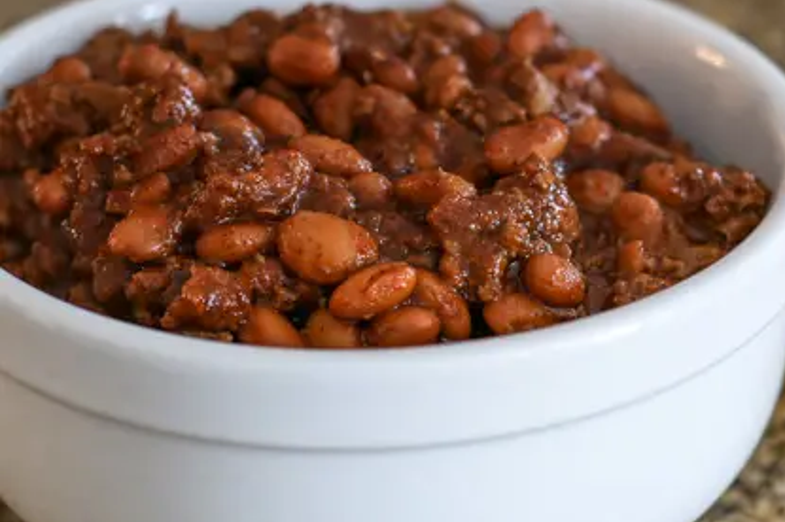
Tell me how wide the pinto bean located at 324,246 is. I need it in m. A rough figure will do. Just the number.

0.01

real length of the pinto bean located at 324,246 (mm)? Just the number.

15

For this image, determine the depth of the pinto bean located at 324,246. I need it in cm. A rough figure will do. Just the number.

44

